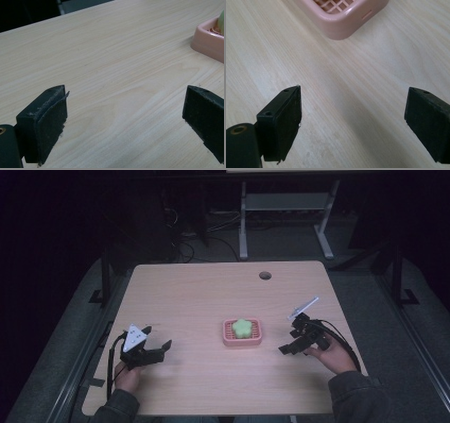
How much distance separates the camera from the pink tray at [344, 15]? Roughly 0.136m.
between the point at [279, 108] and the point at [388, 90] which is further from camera The point at [388, 90].
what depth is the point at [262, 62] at Roughly 0.176m.
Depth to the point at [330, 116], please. Roughly 0.154m.
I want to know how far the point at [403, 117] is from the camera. Roughly 0.144m.
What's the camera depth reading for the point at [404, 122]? Roughly 0.143m.
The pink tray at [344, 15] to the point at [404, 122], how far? Roughly 0.113m.
